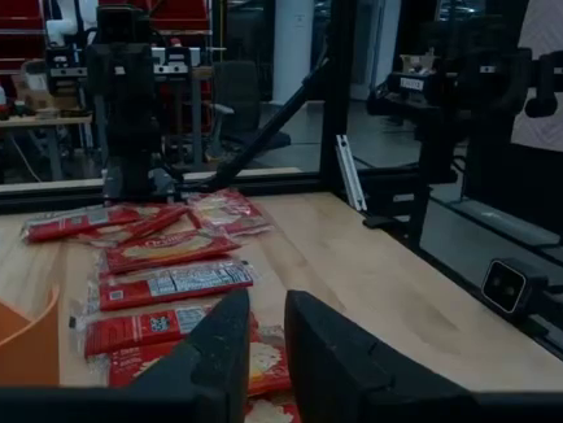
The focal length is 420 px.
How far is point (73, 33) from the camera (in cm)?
216.3
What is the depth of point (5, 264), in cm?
52.3
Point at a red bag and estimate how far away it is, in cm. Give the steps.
Pixel: (152, 252)
Edge pixels: (103, 261), (229, 238)
Span in pixels = sqrt((229 - 103)^2 + (261 - 238)^2) = 128 px
True span: about 16.3 cm
Distance = focal length * true span / span in pixels = 420 * 16.3 / 128 = 53.5 cm
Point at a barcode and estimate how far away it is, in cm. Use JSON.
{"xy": [190, 312], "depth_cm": 40.9}
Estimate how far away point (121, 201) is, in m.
0.710
